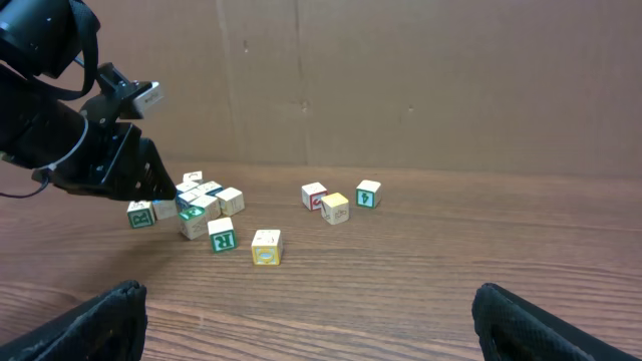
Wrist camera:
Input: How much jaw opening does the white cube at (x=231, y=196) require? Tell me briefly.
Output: roughly 0.036 metres
